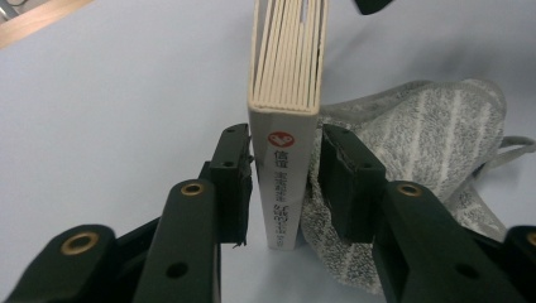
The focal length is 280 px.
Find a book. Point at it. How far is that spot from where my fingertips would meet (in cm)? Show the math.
Where the fingertips would meet: pixel (292, 156), depth ~ 11.2 cm
Book: pixel (288, 20), depth ~ 7.3 cm
Forward = object depth - fingertip depth = 7.3 - 11.2 = -3.9 cm
Right of the fingertips ~ -0.4 cm
Down from the fingertips ~ -3.7 cm
Total distance = sqrt(forward**2 + right**2 + down**2) = sqrt((-3.9)**2 + (-0.4)**2 + (-3.7)**2) = 5.4 cm
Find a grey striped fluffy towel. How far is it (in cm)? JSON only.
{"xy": [426, 124], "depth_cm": 13.0}
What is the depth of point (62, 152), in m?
0.212
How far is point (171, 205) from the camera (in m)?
0.068
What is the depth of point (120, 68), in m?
0.262
